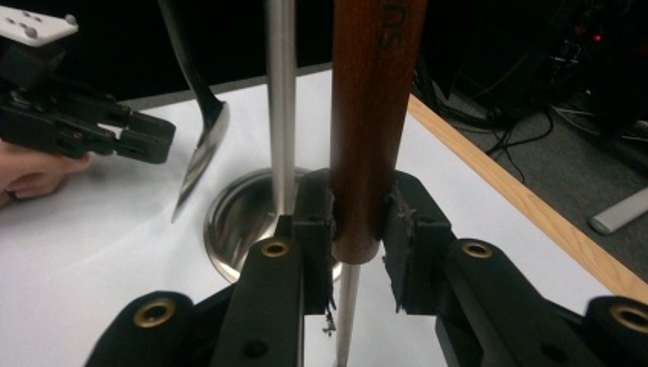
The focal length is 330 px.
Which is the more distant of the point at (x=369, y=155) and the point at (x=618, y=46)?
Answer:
The point at (x=618, y=46).
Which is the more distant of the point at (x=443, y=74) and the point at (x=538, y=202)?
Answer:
The point at (x=443, y=74).
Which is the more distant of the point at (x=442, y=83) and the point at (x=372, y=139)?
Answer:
The point at (x=442, y=83).
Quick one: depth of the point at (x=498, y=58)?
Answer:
139 cm.
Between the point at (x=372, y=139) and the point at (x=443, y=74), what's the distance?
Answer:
154 cm.
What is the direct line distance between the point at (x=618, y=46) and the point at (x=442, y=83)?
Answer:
85 cm.
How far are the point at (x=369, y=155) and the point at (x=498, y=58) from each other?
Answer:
158 cm.
